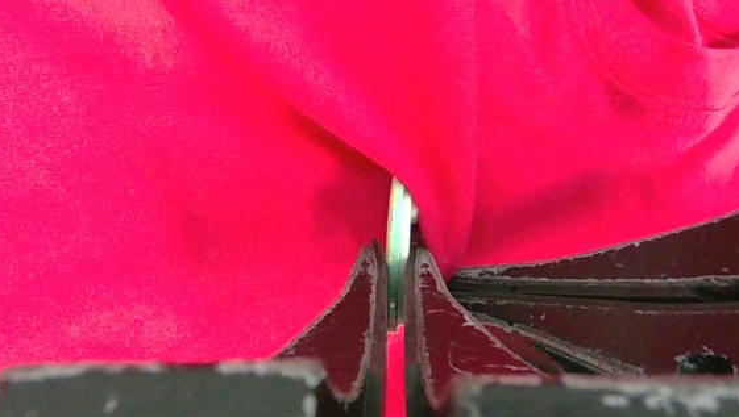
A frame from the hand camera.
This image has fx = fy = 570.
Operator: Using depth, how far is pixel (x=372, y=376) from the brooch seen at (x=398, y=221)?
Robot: Just about 6.7cm.
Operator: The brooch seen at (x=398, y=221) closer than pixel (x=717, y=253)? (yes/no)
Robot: No
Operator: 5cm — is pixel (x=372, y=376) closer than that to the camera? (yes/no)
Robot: No
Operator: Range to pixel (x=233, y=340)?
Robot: It's roughly 15.5cm from the lens.
